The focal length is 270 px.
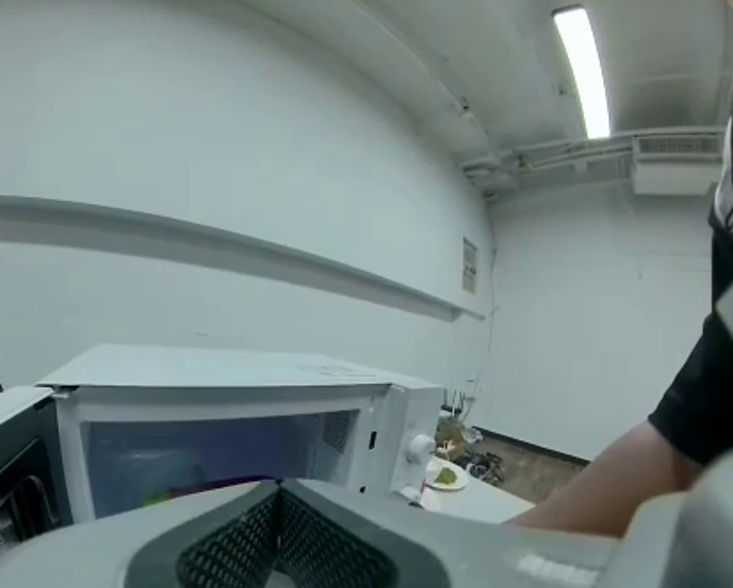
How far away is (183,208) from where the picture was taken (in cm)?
98.2

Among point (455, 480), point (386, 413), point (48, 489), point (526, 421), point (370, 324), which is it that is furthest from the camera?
point (526, 421)

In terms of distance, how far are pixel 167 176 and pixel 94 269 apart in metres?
0.518

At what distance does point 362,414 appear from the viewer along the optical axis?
29.9 centimetres

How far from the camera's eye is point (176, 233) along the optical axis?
3.483ft

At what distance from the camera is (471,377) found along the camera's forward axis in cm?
327.4

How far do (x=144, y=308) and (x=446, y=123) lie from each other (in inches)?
116.08

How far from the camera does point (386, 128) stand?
2.109 metres

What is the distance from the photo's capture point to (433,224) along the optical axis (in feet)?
8.263

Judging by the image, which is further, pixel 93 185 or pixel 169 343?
pixel 169 343

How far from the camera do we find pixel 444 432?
7.869 ft

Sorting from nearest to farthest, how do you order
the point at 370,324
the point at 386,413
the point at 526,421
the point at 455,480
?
the point at 386,413
the point at 455,480
the point at 370,324
the point at 526,421

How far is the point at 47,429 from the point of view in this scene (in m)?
0.075

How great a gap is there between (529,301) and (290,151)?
305.0cm

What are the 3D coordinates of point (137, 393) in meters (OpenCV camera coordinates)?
(-0.167, 0.069, 0.141)

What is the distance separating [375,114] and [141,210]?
1.856 metres

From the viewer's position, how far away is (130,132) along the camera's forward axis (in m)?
0.811

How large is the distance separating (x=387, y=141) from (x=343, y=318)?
1.439 meters

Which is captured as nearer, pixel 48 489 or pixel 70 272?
pixel 48 489

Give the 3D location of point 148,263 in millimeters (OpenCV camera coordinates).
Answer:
(-952, -183, 956)

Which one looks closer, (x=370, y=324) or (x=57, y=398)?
(x=57, y=398)

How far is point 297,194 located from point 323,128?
545mm

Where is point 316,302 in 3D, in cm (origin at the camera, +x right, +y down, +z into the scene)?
(-30.4, 5.1, 166.0)
